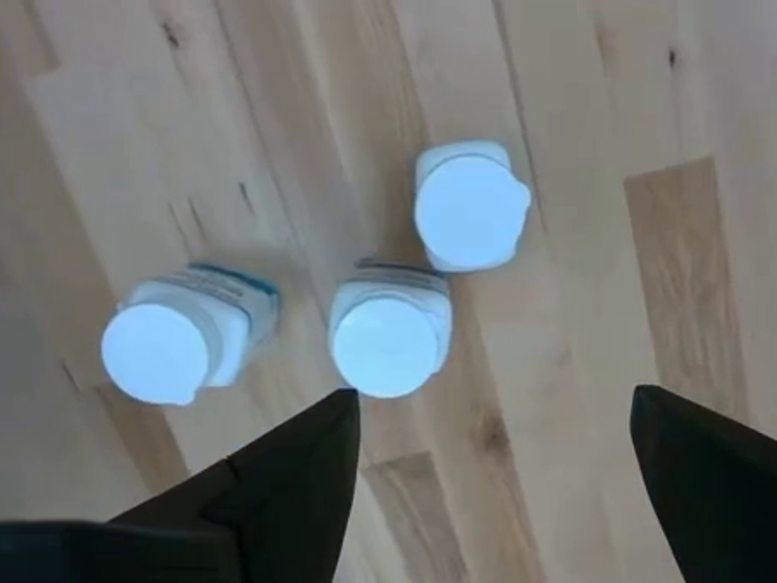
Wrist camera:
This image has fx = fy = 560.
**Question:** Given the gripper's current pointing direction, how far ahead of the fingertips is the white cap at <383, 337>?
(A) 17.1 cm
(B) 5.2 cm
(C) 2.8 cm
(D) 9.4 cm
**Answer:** (D)

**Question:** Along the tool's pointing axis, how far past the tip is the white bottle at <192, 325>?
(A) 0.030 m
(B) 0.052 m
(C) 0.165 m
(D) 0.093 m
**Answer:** (D)

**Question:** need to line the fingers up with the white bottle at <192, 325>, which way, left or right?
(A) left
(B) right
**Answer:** (A)

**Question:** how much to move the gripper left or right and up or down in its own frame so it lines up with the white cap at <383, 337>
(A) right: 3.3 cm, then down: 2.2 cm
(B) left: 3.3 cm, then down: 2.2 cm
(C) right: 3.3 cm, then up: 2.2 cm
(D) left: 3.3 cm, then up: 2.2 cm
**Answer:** (B)

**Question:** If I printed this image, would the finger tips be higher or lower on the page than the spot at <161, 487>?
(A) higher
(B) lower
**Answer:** (A)

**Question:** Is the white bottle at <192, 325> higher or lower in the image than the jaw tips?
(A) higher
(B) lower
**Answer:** (A)

